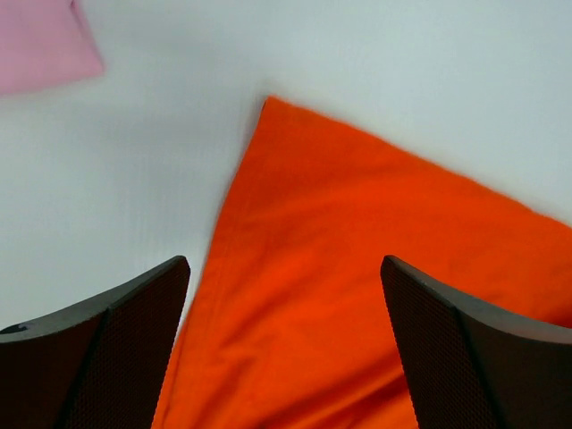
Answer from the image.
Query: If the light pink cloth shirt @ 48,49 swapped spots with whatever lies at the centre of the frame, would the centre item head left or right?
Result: left
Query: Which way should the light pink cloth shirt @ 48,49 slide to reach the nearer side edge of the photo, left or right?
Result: left
